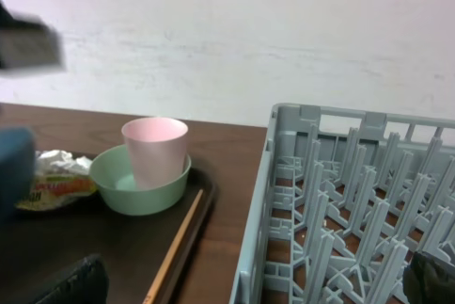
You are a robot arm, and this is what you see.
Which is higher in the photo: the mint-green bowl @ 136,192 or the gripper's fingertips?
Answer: the mint-green bowl @ 136,192
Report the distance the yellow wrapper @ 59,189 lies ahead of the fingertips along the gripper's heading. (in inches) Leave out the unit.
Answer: 9.6
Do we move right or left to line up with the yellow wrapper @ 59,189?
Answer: left
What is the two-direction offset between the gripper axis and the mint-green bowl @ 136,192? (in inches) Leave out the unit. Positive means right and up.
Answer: -4.9, -3.5
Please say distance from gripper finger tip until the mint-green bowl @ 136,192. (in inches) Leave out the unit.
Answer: 10.3
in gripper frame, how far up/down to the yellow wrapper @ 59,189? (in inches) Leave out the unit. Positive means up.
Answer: -4.0
